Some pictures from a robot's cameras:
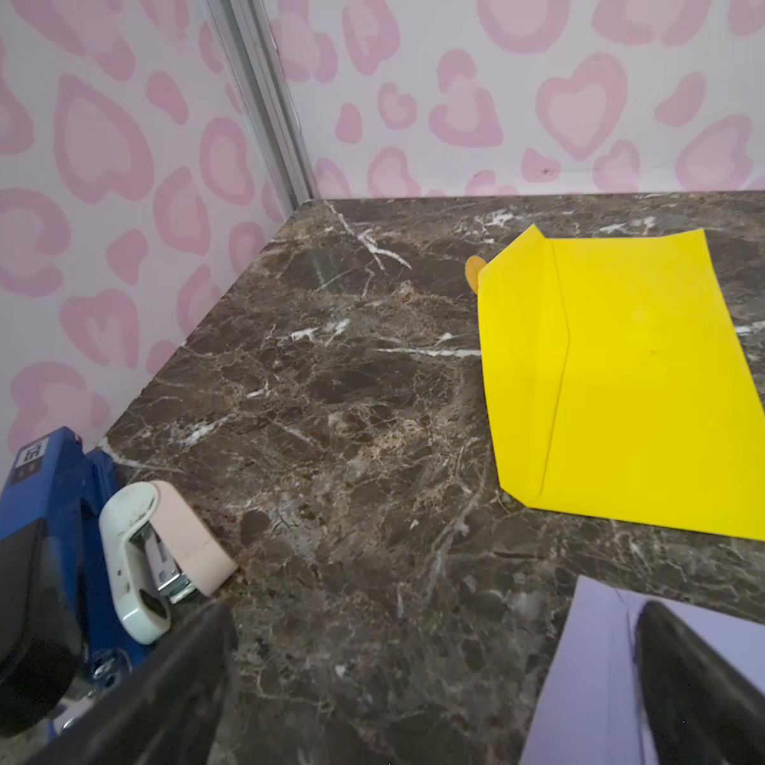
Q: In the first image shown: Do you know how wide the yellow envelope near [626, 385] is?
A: 14.2 centimetres.
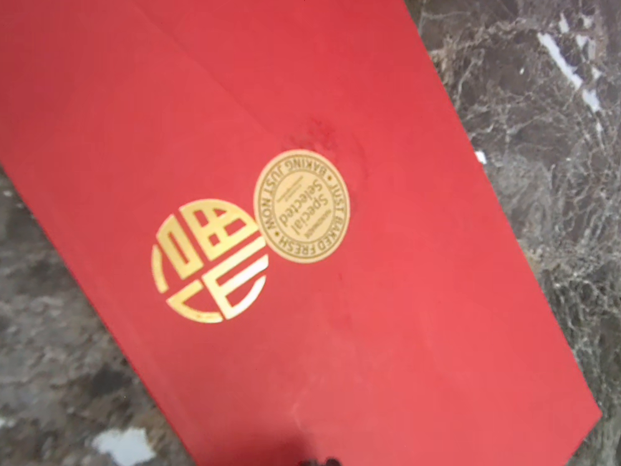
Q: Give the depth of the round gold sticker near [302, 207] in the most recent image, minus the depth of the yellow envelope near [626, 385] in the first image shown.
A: -12.8 centimetres.
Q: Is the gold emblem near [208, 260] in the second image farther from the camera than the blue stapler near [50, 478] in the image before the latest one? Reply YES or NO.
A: NO.
